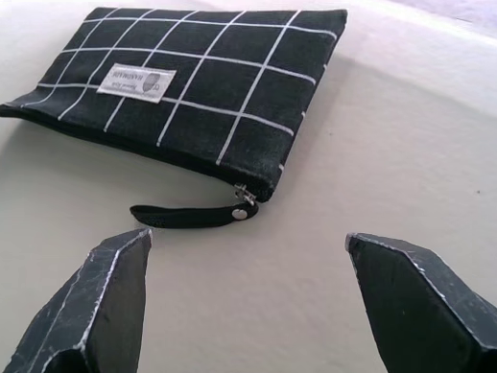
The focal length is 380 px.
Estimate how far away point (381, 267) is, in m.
0.085
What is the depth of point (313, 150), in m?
0.198
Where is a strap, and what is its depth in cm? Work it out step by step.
Position in the image: (163, 218)
Edges: (135, 217), (255, 214)
Apparent span = √((255 - 135)² + (217 - 214)²) = 120 px
True span ≈ 6.6 cm
Depth = focal length × true span / apparent span = 380 × 6.6 / 120 = 20.9 cm
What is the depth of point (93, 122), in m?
0.238
